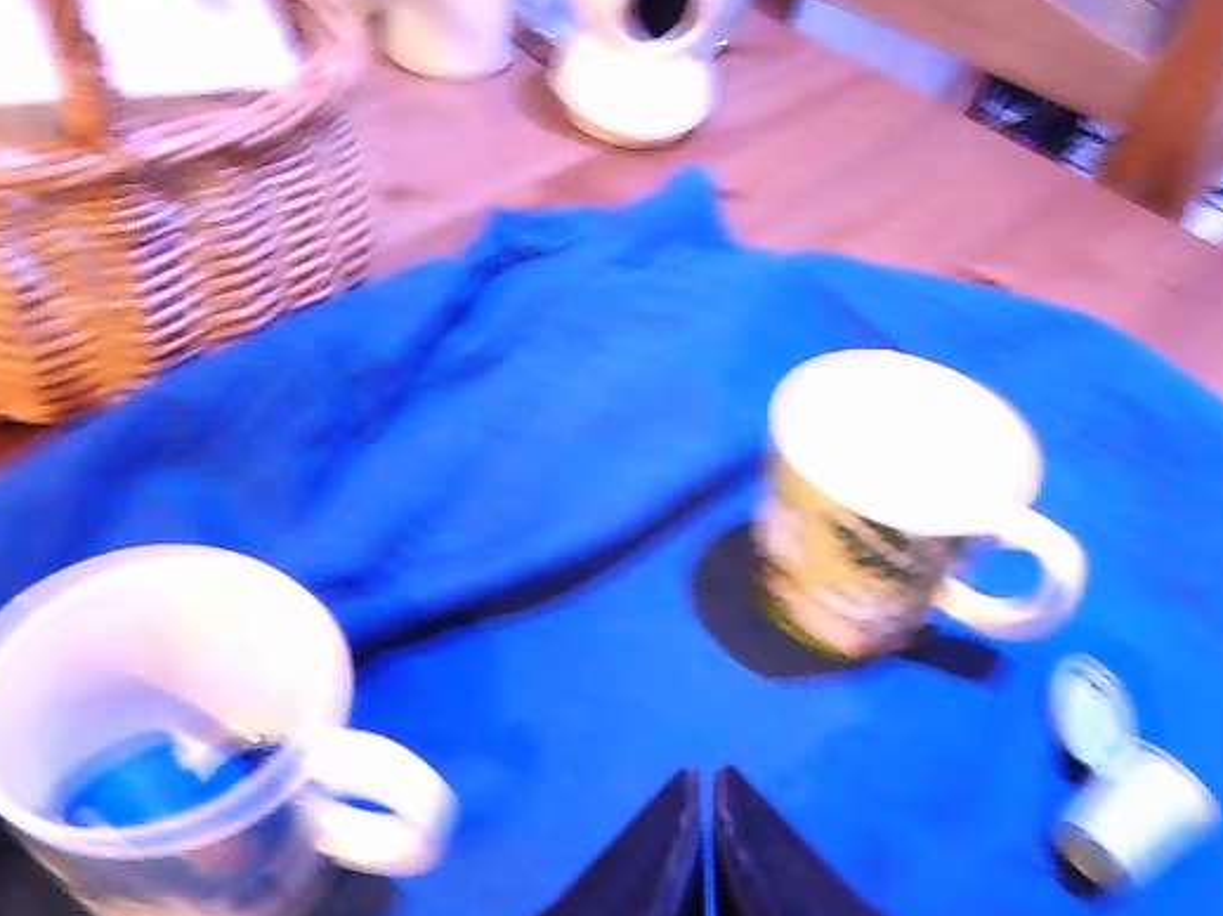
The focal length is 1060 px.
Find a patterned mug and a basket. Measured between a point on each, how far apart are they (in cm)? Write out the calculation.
Patterned mug: pixel (903, 468), depth ≈ 33.7 cm
Basket: pixel (79, 263), depth ≈ 33.8 cm
Difference in the image plane ≈ 26.8 cm
Depth difference = 33.8 - 33.7 = 0.1 cm
Straight-line distance = √(difference in the image plane² + depth difference²) = √(26.8² + 0.1²) = 26.8 cm
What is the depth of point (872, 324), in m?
0.448
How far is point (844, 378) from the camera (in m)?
0.358
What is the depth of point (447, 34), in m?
0.585
